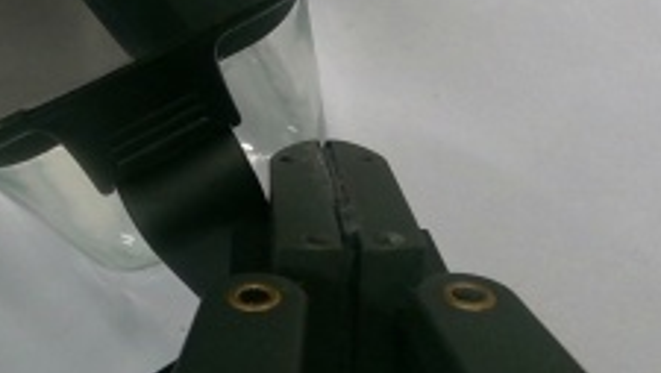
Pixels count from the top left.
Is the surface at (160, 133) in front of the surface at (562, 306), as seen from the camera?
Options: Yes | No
Yes
